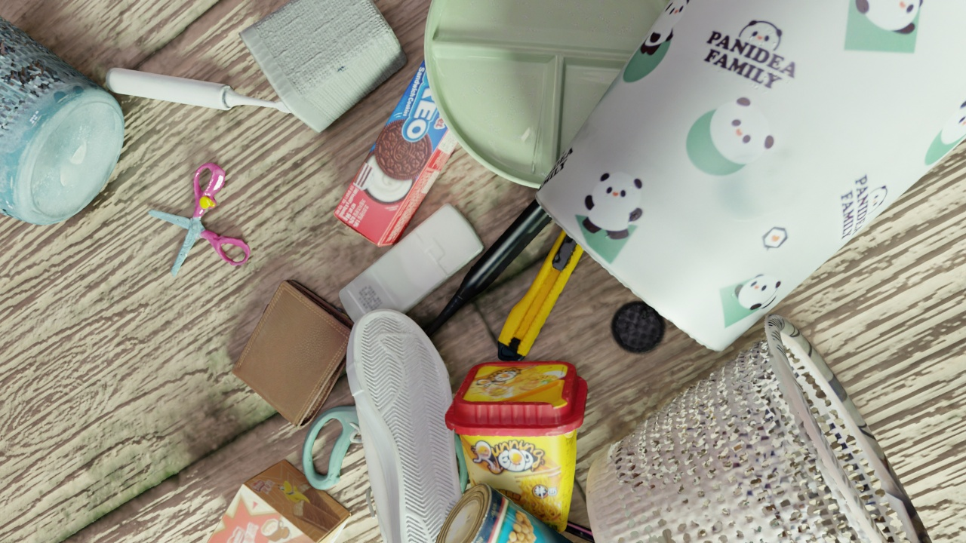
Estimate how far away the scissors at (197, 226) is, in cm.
72.7
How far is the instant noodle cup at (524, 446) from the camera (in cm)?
61.0
